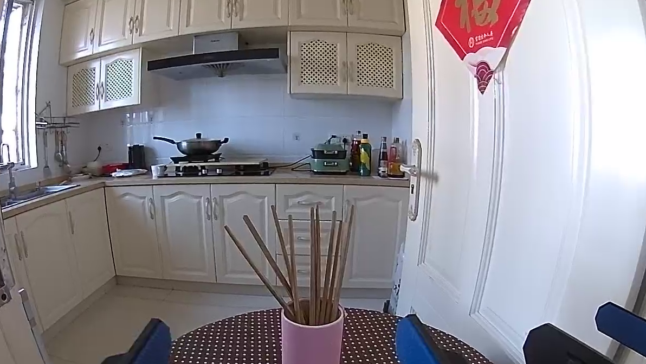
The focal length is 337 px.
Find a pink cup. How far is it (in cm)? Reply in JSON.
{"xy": [311, 355], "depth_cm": 39.5}
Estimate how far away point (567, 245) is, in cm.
37.8
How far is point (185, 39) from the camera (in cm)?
193.3
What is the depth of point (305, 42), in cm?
193.5
